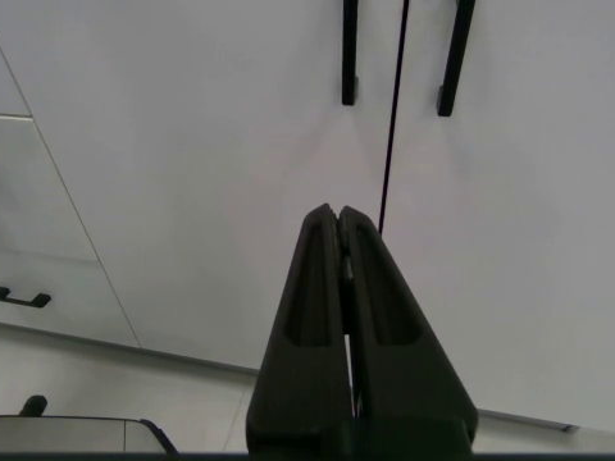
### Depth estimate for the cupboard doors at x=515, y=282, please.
45.9 centimeters.

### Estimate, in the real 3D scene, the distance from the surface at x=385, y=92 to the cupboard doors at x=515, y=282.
26.2 centimeters.

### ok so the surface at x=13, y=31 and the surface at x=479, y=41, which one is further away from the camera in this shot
The surface at x=13, y=31.

